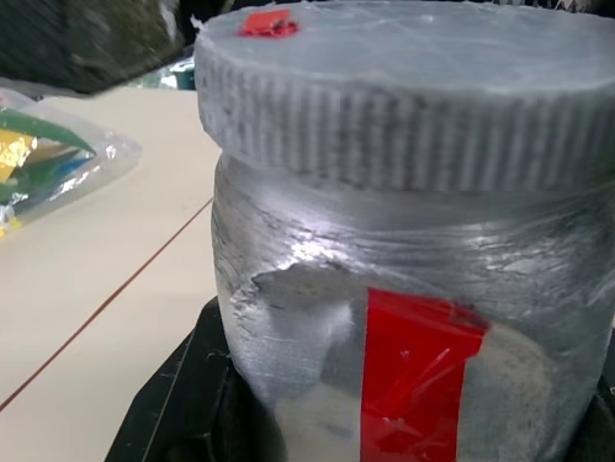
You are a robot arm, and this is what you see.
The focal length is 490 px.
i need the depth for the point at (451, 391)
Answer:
Its depth is about 53 mm.
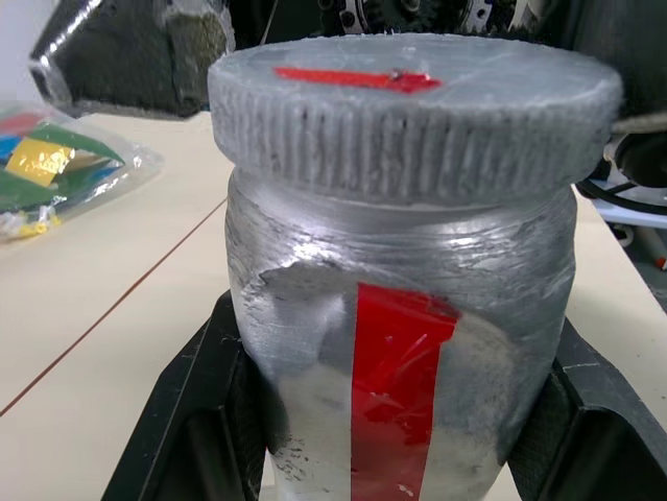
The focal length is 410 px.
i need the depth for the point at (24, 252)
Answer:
Its depth is about 300 mm.
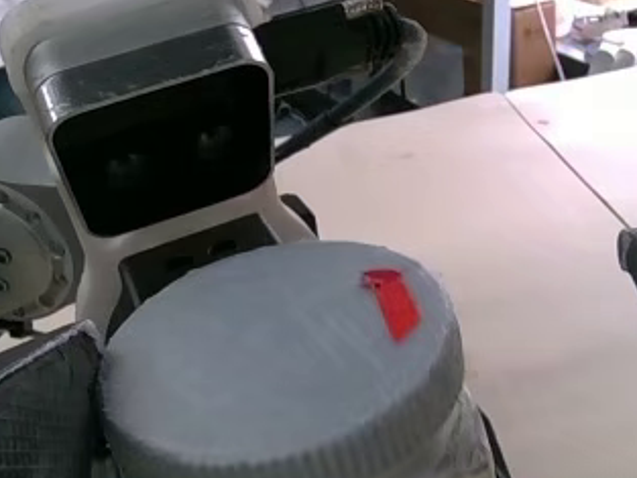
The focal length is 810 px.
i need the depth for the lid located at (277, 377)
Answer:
Its depth is about 96 mm.
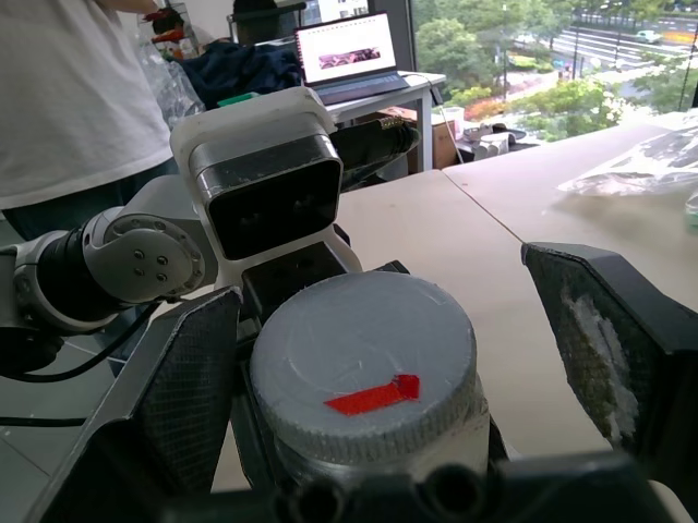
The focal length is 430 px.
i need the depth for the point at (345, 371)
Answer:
Its depth is about 83 mm.
